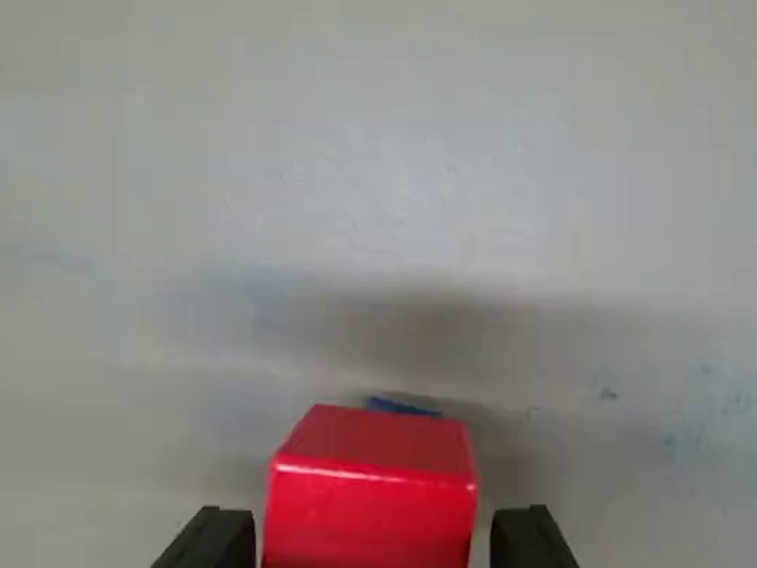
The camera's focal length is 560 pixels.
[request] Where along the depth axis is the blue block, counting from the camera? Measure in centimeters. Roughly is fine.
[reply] 23
